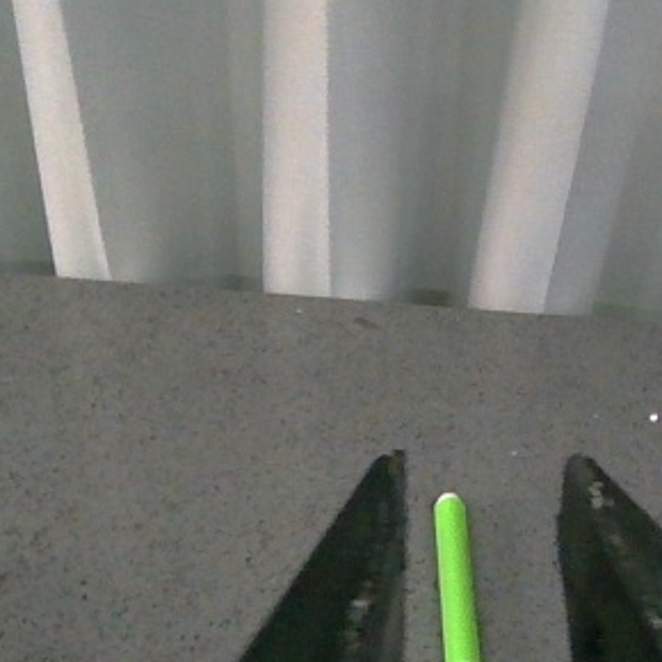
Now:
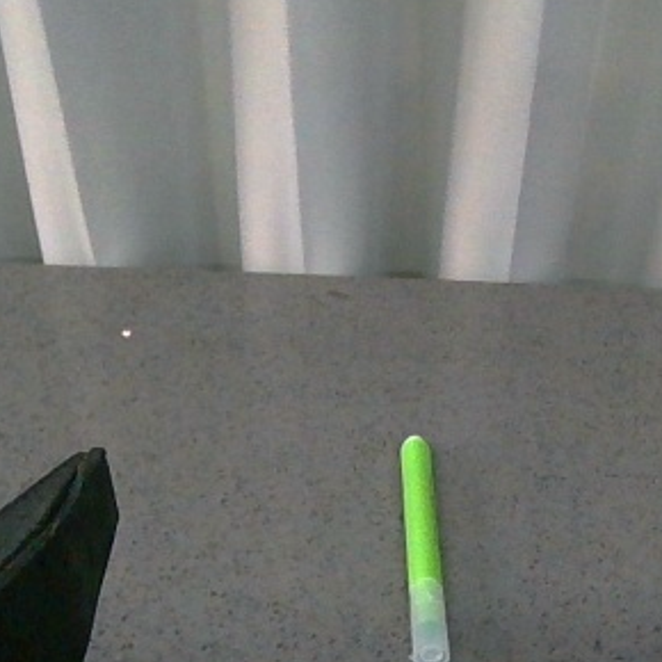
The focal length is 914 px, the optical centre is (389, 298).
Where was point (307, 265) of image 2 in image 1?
[333, 288]
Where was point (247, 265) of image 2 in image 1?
[270, 286]
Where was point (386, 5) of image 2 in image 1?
[431, 22]
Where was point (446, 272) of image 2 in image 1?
[477, 300]
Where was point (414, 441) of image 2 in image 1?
[449, 499]
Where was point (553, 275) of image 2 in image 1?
[587, 305]
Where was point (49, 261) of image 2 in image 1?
[62, 274]
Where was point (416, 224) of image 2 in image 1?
[448, 248]
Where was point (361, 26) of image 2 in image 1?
[404, 44]
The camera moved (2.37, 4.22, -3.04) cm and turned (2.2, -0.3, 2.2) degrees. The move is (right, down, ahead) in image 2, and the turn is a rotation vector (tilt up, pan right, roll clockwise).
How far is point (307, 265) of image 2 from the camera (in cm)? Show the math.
Same point in image 1: (333, 288)
Lens distortion: small
Corrected for the turn = (333, 288) rotated by (-2.2, 0.3, -2.2) degrees = (338, 325)
Disparity in y = 325 - 265 = 60 px
Pixels from centre = 325 - 298 = 27 px
Depth = (focal length × move down - pixels from centre × move ahead) / disparity = (914 × 4.22 - 27 × (-3.04)) / 60 = (3857.08 - (-82.08)) / 60 = 3939.16 / 60 = 65.7 cm
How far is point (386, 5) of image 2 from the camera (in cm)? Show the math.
Same point in image 1: (431, 22)
Lens distortion: small
Corrected for the turn = (431, 22) rotated by (-2.2, 0.3, -2.2) degrees = (425, 58)
Disparity in y = 58 - 5 = 53 px
Pixels from centre = 58 - 298 = -240 px
Depth = (focal length × move down - pixels from centre × move ahead) / disparity = (914 × 4.22 - (-240) × (-3.04)) / 53 = (3857.08 - 729.6) / 53 = 3127.48 / 53 = 59.0 cm
